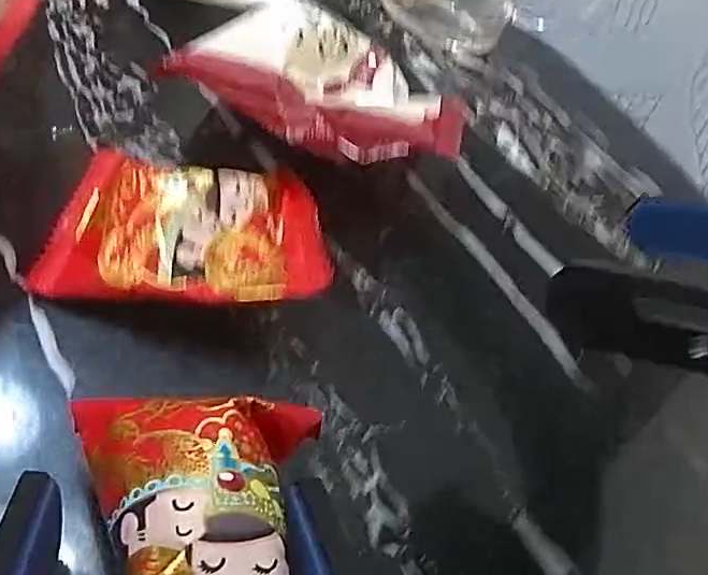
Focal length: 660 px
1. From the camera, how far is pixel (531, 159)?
~30 cm
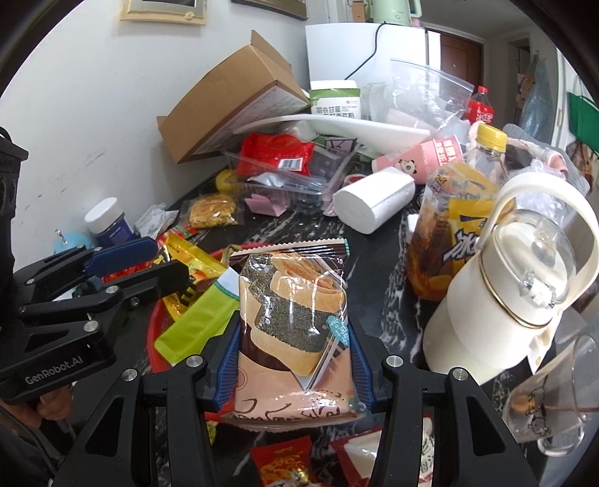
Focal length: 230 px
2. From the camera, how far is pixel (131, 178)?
~36 cm
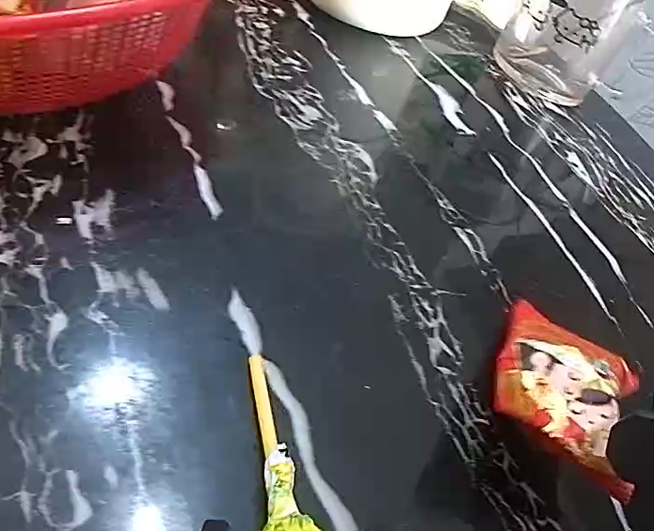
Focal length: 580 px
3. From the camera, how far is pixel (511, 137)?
~31 cm
